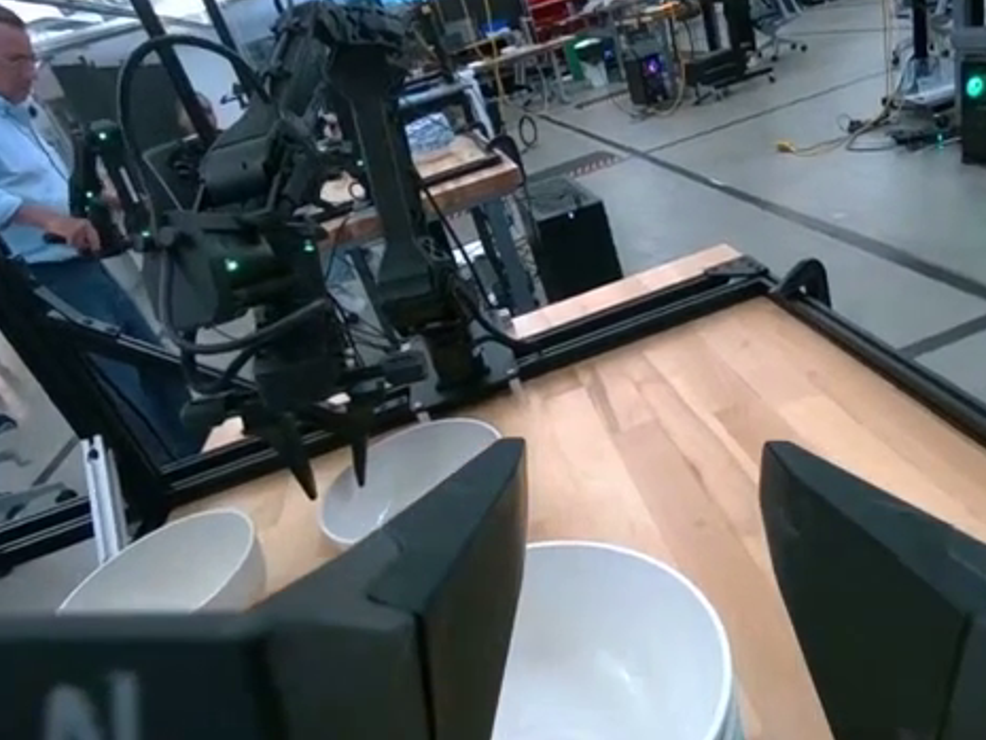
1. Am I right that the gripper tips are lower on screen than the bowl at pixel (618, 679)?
No.
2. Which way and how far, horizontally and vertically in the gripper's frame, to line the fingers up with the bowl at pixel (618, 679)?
It's 0.2 inches to the right and 9.3 inches down in the gripper's frame.
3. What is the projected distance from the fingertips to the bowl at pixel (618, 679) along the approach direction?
The bowl at pixel (618, 679): 7.3 inches.
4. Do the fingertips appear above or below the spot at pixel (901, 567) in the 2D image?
In the 2D image, the fingertips are above the spot at pixel (901, 567).
